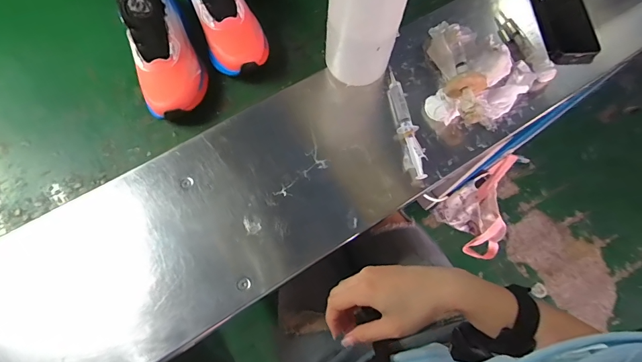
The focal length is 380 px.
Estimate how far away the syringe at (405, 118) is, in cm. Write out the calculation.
Endpoints: (390, 67), (417, 180)
Physical size: about 16.5 cm
Apparent size = sqrt((417 - 390)^2 + (180 - 67)^2) = 116 px
Distance = focal length * physical size / apparent size = 380 * 16.5 / 116 = 54.1 cm
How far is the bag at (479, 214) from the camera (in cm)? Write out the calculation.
Endpoints: (435, 215), (516, 155)
Physical size: about 27.7 cm
Apparent size = sqrt((516 - 435)^2 + (215 - 155)^2) = 101 px
Distance = focal length * physical size / apparent size = 380 * 27.7 / 101 = 104.2 cm
